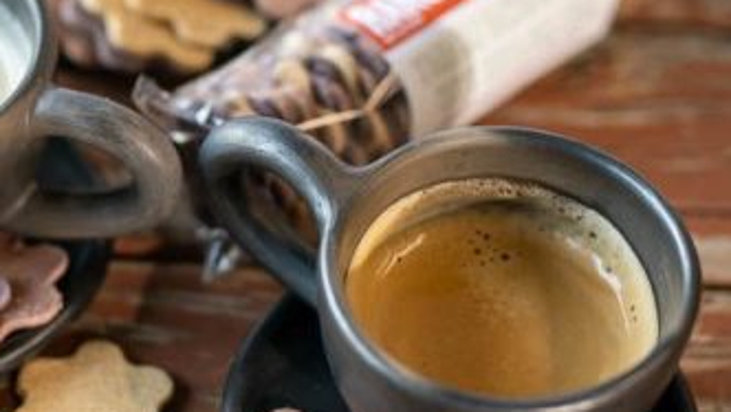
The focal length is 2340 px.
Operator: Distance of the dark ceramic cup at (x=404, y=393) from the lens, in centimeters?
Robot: 51.6 cm
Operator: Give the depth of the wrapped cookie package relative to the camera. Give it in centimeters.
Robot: 63.8 cm
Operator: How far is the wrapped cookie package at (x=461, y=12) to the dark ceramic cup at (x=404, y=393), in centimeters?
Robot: 15.6 cm
